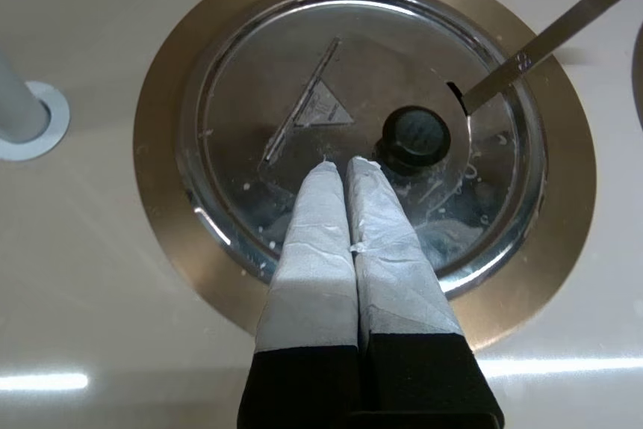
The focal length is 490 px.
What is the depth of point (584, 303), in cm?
30.2
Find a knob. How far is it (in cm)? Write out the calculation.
Position in the image: (416, 138)
Opposite edges: (377, 156), (444, 122)
Span in the image = √((444 - 377)² + (156 - 122)²) = 75 px
Actual span ≈ 4.8 cm
Depth = focal length × actual span / span in the image = 490 × 4.8 / 75 = 31.4 cm
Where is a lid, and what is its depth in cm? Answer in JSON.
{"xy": [283, 65], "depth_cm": 34.8}
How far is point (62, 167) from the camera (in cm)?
31.3
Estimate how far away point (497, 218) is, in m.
0.32
